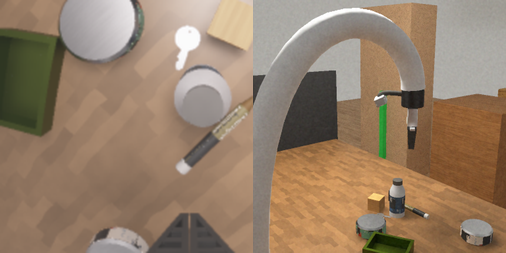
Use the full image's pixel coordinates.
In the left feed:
> please estimate depth for the can near (100, 22)
A rough figure will do.
31 centimetres
> the depth at the marker near (217, 133)? A rough figure will do.
33 centimetres
> Please tell me the depth of the key near (186, 43) as seen from the camera. A rough figure will do.
33 centimetres
